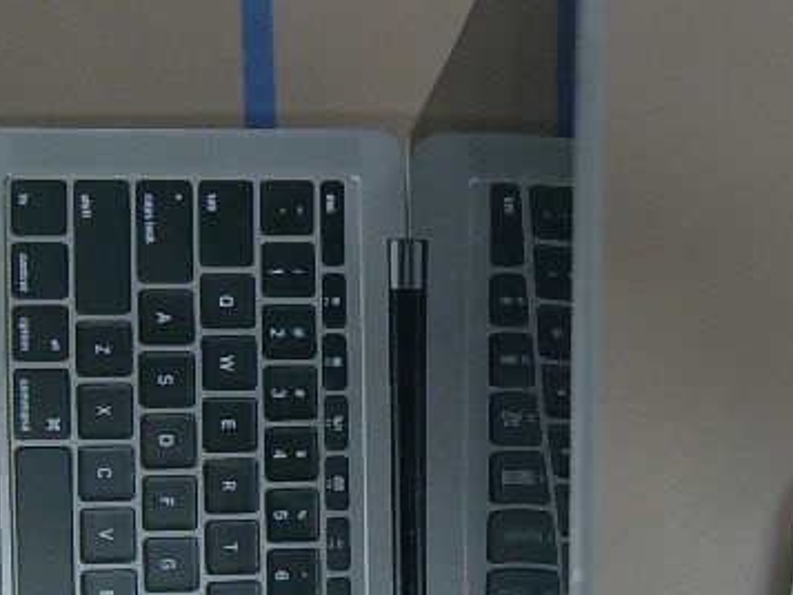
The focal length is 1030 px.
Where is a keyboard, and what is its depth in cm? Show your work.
Position in the image: (183, 318)
Edges: (16, 550), (360, 544)
Apparent span = sqrt((360 - 16)^2 + (550 - 544)^2) = 344 px
Actual span: about 10.7 cm
Depth = focal length * actual span / apparent span = 1030 * 10.7 / 344 = 32.0 cm
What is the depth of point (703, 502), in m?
0.353
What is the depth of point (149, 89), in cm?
32.5
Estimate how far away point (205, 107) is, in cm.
32.7
